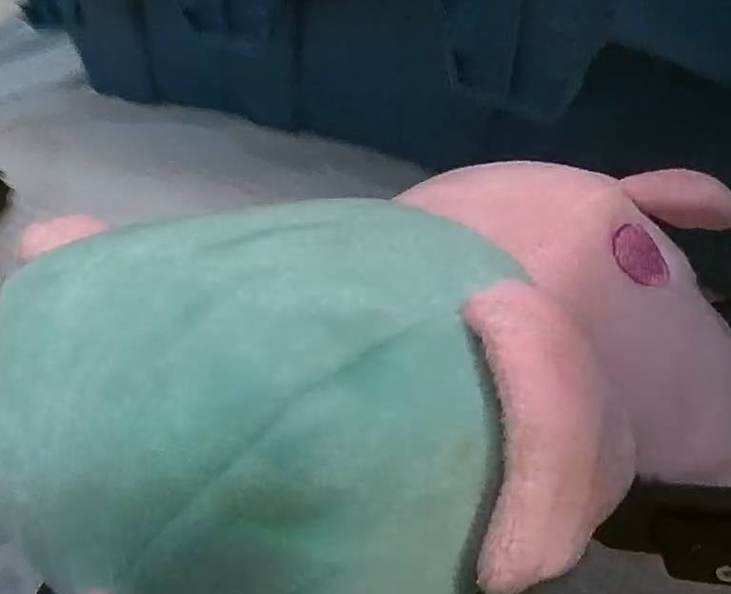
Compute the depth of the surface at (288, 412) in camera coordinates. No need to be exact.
3 inches.

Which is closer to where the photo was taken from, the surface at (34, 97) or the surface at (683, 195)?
The surface at (683, 195).

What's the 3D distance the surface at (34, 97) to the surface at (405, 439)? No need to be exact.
16 inches.

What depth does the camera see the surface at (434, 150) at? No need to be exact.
11 inches.

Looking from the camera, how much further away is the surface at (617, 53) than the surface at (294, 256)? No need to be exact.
4 inches.

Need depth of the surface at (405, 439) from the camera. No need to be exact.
3 inches.

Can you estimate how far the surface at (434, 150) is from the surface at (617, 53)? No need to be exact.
4 inches.

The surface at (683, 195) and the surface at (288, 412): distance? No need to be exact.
4 inches.

